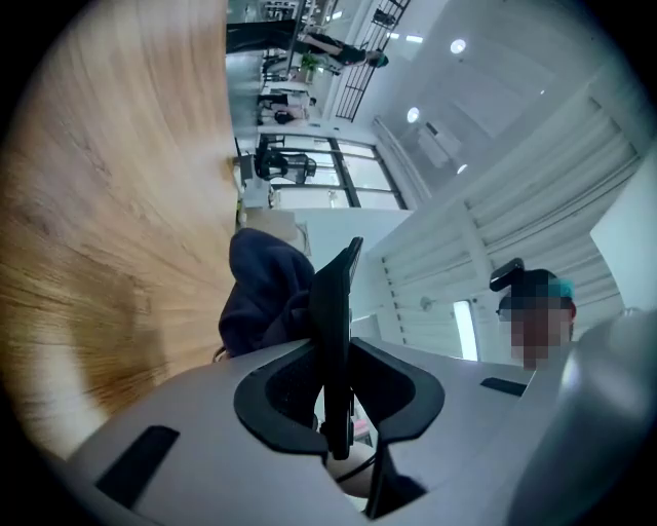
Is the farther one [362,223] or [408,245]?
[362,223]

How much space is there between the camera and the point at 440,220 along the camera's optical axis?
1718 mm

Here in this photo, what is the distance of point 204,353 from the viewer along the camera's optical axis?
0.843 feet

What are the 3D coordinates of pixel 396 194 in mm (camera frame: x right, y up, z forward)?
(2094, 2166, 4660)

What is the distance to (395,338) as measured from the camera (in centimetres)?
275.7

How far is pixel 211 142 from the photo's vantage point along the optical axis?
13.65 inches

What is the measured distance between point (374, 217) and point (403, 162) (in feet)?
8.82

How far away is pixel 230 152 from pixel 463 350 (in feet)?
8.10

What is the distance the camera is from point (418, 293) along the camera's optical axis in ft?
7.71

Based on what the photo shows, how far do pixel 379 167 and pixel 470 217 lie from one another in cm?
454.2

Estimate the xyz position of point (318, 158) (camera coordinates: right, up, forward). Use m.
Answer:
(-0.426, 3.087, 4.196)

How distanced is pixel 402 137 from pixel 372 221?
4114mm

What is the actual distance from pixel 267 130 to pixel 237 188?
5062 mm

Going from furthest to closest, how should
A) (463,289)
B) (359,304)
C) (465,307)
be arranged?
(359,304) → (463,289) → (465,307)

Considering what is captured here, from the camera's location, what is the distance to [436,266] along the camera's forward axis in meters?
1.97

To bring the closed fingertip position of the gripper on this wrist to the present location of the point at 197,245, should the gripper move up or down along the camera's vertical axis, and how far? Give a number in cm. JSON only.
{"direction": "up", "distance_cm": 9.2}

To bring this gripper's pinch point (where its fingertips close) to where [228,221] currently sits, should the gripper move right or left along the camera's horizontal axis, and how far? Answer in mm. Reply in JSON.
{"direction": "left", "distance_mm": 436}

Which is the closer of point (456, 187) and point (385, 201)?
point (456, 187)

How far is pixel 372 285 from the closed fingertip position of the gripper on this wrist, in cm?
304.9

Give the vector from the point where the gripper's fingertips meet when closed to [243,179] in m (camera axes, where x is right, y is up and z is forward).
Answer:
(-0.455, 0.463, 0.555)

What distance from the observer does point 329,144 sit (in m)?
4.57

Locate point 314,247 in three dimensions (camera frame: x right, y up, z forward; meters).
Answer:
(-0.347, 0.260, 2.936)

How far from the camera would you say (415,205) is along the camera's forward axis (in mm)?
4180

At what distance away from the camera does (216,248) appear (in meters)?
0.43

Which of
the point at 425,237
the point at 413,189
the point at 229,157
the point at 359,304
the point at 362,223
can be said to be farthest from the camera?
the point at 413,189

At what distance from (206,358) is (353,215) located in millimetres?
3483
